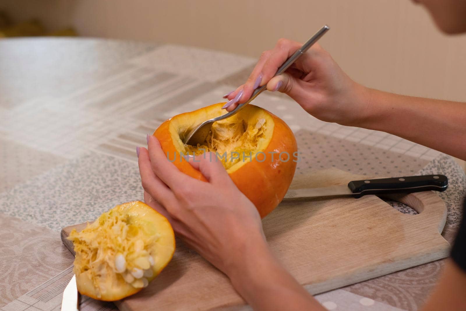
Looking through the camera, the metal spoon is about 74.6 centimeters away.
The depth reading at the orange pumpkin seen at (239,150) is 73.3 centimeters.
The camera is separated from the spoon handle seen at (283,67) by 73.4 centimeters.
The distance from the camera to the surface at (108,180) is 86.5 centimeters.
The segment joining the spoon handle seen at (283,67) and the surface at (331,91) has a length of 6.3 centimeters.
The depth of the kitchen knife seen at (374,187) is 76.7 centimeters.
